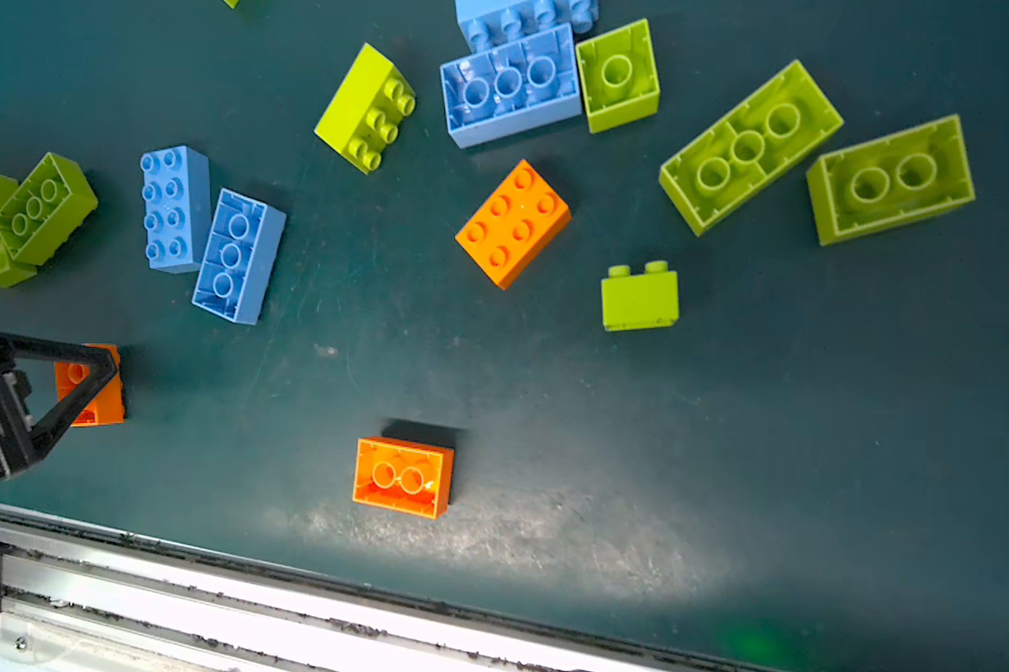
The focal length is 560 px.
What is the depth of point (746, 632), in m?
0.265
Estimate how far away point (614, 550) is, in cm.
28.0
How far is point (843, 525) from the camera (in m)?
0.251
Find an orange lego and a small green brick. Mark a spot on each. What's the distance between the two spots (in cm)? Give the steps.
Orange lego: pixel (521, 217), depth ≈ 26.7 cm
Small green brick: pixel (888, 182), depth ≈ 22.0 cm
Offset in the image plane ≈ 14.0 cm
Depth offset = 26.7 - 22.0 = 4.7 cm
Straight-line distance = √(offset in the image plane² + depth offset²) = √(14.0² + 4.7²) = 14.8 cm
